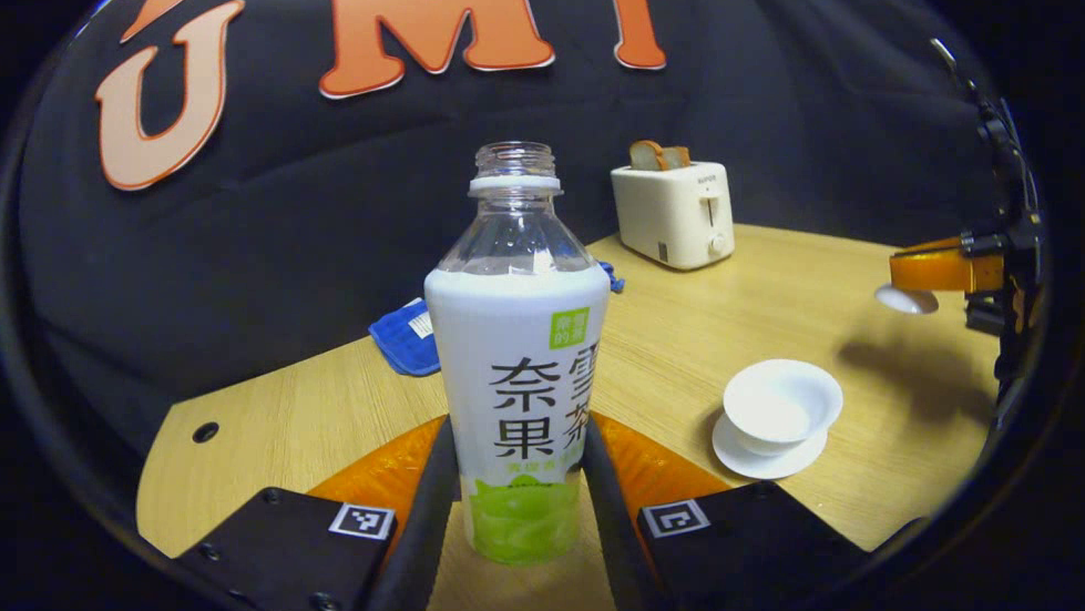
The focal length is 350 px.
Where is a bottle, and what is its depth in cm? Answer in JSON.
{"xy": [515, 286], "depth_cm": 8.7}
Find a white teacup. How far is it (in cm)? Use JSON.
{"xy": [781, 394], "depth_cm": 15.8}
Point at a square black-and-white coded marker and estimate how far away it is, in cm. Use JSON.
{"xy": [362, 521], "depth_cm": 6.0}
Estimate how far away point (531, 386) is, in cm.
9.2
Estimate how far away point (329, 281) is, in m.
0.45
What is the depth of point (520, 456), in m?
0.10
